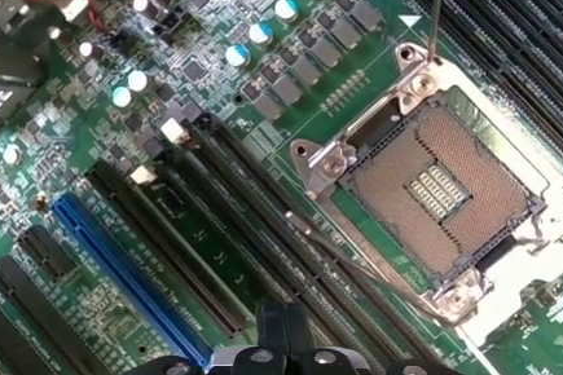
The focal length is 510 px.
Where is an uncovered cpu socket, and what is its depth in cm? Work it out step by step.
Pixel: (438, 166)
Opposite edges: (400, 244), (513, 121)
Span in pixels = √((513 - 400)² + (244 - 121)²) = 167 px
Actual span ≈ 6.5 cm
Depth = focal length · actual span / span in pixels = 510 · 6.5 / 167 = 19.9 cm
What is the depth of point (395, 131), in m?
0.198
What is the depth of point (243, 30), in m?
0.208
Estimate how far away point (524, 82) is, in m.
0.193
